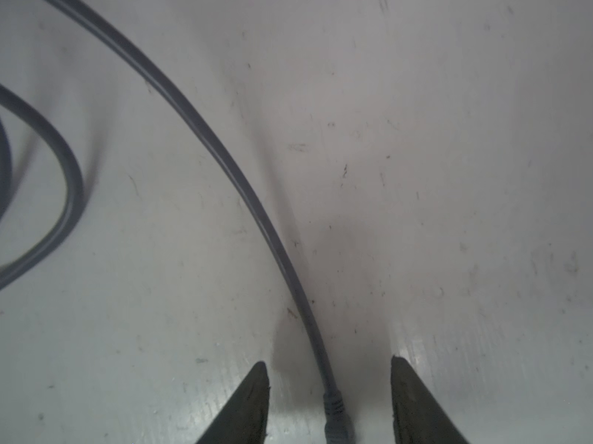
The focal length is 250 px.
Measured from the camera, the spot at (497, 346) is 10 cm away.
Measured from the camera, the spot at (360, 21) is 10 cm away.
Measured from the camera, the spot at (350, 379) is 10 cm away.
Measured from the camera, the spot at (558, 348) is 10 cm away.
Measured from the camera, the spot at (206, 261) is 11 cm away.
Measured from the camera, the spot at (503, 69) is 10 cm away.
